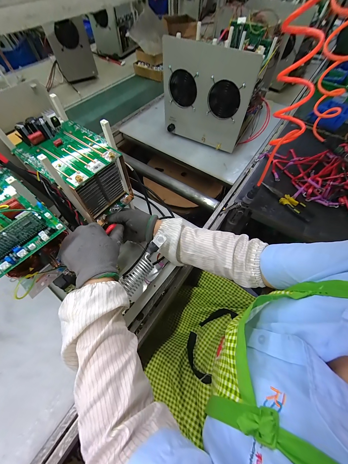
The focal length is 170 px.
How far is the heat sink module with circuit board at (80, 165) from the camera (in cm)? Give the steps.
Edge pixels: (15, 145), (103, 221)
Physical size ≈ 26.0 cm
Apparent size = √((103 − 15)² + (221 − 145)²) = 116 px
Depth = focal length × physical size / apparent size = 170 × 26.0 / 116 = 38.1 cm
